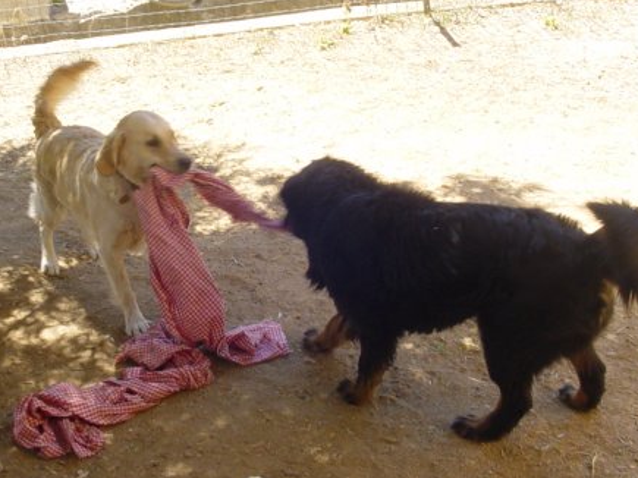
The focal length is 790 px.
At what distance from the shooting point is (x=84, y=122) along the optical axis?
295 inches

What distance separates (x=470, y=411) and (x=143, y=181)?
1.95 metres

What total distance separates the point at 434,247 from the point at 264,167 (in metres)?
3.42

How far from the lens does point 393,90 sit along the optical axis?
7.76 m

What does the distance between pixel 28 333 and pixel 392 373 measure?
1948mm

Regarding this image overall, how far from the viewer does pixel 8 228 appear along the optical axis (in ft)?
18.5

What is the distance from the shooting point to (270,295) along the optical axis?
15.6 ft

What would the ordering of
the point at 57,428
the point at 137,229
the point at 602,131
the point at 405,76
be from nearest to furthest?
the point at 57,428 < the point at 137,229 < the point at 602,131 < the point at 405,76

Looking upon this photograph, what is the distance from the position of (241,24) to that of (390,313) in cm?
674

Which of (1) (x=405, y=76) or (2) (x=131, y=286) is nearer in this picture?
(2) (x=131, y=286)

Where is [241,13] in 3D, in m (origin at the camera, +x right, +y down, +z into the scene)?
(-1.04, -3.00, 10.38)

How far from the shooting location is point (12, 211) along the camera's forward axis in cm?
594

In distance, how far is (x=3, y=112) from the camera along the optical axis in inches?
306

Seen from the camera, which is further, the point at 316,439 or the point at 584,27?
the point at 584,27

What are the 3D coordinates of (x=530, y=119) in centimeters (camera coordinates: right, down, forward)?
(187, -106, 701)

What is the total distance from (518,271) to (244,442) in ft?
4.58

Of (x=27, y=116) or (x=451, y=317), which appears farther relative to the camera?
(x=27, y=116)

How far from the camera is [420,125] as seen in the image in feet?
23.2

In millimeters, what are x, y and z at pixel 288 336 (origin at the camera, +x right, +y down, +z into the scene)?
(-170, 534, 4348)

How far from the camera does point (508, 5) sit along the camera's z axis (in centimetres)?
918

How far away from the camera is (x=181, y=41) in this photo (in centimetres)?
901

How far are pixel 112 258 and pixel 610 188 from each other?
3707mm

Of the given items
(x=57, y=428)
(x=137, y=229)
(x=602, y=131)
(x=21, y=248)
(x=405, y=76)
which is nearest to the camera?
(x=57, y=428)
